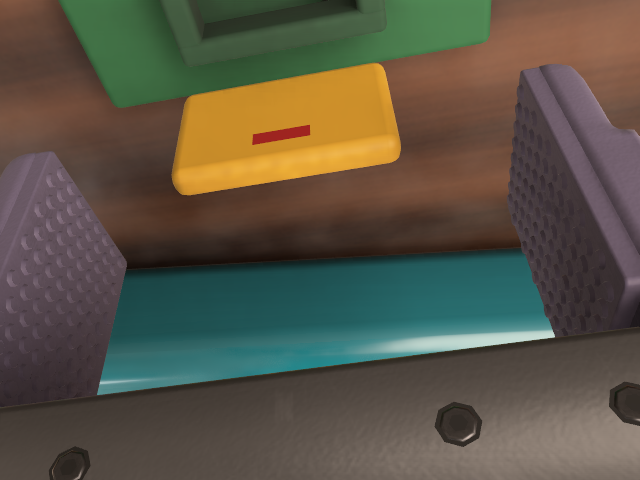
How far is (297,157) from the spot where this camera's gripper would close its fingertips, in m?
0.007

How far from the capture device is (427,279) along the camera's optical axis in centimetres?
26.3

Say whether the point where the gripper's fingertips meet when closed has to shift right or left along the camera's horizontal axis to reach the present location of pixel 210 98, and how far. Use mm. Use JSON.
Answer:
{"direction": "left", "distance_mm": 24}

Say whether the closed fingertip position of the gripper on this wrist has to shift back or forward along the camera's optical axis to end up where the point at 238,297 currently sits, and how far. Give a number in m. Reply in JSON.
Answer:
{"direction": "forward", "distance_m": 0.129}

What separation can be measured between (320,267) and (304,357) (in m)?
0.045

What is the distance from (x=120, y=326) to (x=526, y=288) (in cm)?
17.7

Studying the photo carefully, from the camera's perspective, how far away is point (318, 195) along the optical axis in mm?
255

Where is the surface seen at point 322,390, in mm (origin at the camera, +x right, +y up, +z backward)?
(0, -17, -67)

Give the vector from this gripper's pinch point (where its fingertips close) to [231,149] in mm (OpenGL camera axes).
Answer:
(-16, 8, -9)

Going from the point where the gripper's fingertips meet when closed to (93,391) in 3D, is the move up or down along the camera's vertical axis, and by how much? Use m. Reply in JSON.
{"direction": "down", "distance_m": 0.045}

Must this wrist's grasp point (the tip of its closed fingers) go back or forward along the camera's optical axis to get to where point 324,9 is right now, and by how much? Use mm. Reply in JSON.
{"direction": "forward", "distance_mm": 40}

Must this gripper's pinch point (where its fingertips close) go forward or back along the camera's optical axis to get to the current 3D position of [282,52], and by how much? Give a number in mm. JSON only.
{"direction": "forward", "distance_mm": 59}

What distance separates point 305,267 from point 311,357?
4.4 centimetres

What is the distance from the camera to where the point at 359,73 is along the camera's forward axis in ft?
0.496

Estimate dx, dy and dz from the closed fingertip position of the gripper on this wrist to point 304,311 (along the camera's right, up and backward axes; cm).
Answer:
(-0.1, -4.5, -12.3)

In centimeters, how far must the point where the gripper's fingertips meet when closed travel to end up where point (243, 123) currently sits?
2.5

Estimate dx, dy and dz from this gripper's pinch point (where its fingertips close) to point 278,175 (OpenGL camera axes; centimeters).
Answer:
(-0.4, 0.2, -0.7)

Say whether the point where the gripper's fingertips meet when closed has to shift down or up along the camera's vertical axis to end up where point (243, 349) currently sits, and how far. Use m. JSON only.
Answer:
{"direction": "down", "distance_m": 0.059}

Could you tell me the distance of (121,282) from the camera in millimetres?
144

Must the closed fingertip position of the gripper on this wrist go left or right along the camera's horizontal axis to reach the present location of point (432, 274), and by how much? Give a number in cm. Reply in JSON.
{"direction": "right", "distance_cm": 5.6}
